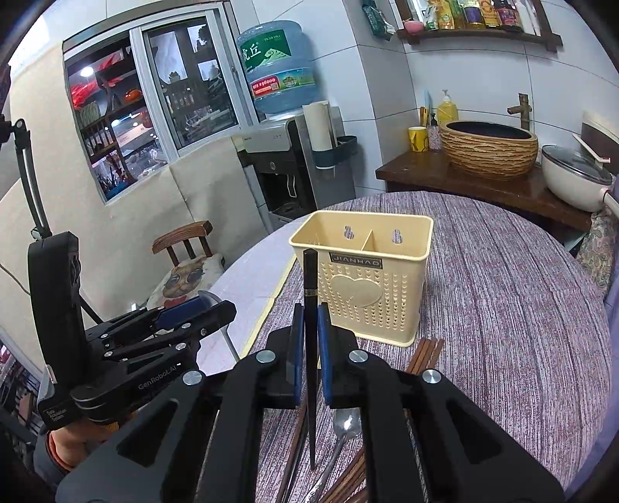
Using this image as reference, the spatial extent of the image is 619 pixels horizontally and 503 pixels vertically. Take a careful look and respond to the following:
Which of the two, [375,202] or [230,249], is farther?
[230,249]

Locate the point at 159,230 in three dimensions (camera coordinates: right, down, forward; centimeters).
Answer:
(-59.9, -7.9, 81.2)

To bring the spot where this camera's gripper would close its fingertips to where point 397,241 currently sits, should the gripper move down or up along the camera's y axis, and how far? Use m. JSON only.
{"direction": "up", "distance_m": 0.046}

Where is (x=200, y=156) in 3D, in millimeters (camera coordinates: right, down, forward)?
(-449, -382, 852)

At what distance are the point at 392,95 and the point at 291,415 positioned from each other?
3.469 feet

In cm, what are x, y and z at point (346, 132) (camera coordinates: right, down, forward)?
(14.8, -47.8, 87.7)

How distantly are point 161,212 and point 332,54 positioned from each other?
90.3 centimetres

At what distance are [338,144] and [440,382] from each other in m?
0.82

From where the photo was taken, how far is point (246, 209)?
1.06m

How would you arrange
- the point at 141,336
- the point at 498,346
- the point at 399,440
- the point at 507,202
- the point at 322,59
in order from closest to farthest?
the point at 399,440 → the point at 141,336 → the point at 498,346 → the point at 507,202 → the point at 322,59

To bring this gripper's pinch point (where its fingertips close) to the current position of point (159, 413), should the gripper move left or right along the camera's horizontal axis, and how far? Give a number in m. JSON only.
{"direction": "left", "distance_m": 0.046}

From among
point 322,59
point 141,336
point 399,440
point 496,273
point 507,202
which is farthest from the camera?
point 322,59

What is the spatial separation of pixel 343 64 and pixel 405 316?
0.88m

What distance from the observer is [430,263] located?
0.38 meters

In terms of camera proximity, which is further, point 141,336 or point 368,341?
point 368,341

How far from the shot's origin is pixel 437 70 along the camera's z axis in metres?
0.72

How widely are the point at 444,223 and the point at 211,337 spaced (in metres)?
0.51

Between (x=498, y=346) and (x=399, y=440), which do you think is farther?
(x=498, y=346)

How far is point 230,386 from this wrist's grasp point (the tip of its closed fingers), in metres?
0.07

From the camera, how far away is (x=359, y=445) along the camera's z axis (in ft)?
0.61

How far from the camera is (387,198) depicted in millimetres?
600

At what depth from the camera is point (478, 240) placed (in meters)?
0.38

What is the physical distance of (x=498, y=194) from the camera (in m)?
0.51

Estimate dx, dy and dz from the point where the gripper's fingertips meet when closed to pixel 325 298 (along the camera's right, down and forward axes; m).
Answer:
(0.017, 0.023, 0.158)

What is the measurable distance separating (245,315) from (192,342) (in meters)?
0.27

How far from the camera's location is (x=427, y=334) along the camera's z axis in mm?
276

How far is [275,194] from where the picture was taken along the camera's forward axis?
1.05m
